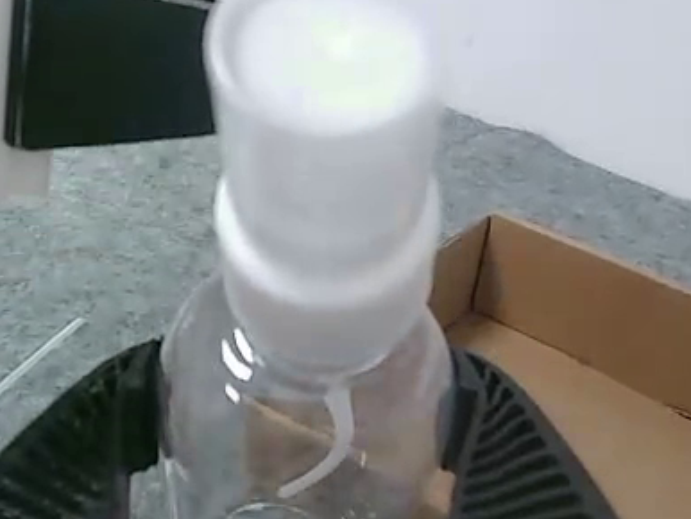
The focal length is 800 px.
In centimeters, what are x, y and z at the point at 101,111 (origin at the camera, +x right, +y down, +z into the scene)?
(-3.3, -2.0, 10.5)

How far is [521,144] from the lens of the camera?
1.639 feet

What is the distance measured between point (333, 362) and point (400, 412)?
0.02 m

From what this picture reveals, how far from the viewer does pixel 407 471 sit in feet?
0.40

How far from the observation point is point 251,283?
0.320 ft

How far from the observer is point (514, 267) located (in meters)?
0.33

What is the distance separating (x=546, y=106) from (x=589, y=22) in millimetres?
58

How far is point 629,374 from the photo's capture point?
1.050 ft

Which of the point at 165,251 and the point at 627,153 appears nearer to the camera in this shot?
the point at 165,251

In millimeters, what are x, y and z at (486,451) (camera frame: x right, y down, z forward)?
(18, 24, 106)

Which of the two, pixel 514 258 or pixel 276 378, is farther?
pixel 514 258

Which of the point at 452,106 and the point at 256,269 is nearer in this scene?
the point at 256,269

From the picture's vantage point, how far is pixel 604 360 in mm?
325

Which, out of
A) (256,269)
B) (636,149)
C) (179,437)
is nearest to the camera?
(256,269)

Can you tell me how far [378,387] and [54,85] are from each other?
0.06 meters

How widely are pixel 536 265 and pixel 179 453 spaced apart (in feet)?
0.76

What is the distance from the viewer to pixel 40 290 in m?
0.34

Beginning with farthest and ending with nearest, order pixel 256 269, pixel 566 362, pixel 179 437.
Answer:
pixel 566 362 > pixel 179 437 > pixel 256 269

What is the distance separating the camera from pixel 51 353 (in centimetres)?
30.9

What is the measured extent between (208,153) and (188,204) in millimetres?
58

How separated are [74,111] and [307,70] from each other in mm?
38

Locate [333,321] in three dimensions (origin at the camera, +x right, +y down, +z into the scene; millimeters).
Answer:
(-1, 8, 102)

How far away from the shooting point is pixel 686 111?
449mm
